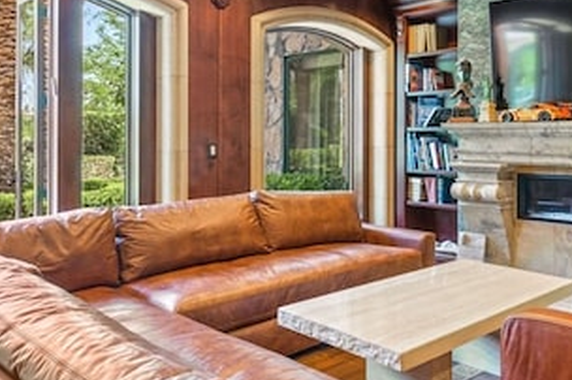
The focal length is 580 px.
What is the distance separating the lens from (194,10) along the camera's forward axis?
431 centimetres

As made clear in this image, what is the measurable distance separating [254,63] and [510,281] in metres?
2.76

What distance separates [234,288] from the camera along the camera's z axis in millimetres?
2958

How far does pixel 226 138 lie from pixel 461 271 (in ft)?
7.51

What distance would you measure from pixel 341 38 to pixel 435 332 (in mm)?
4197

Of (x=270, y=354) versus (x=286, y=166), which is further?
(x=286, y=166)

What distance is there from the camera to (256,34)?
15.2 feet

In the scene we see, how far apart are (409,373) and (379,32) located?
13.1 feet

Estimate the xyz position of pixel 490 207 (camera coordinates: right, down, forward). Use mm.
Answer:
(1627, 139, 4487)

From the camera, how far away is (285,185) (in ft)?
20.9

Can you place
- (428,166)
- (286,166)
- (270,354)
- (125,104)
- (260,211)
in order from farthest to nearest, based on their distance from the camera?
1. (286,166)
2. (428,166)
3. (125,104)
4. (260,211)
5. (270,354)

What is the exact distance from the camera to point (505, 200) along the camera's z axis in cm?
441

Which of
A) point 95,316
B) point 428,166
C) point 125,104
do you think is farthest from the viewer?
point 428,166

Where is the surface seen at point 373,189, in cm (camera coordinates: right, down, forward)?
(90, -2, 586)

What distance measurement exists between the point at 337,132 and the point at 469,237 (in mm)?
2019

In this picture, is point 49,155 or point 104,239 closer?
point 104,239

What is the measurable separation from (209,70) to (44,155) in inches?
49.8

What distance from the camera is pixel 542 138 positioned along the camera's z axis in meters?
4.04

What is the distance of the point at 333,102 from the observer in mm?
6168

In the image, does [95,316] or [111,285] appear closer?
[95,316]

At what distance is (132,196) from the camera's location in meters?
4.51

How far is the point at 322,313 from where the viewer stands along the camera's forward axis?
2311mm

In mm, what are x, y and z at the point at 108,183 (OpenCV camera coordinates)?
(-1345, -72, 4703)
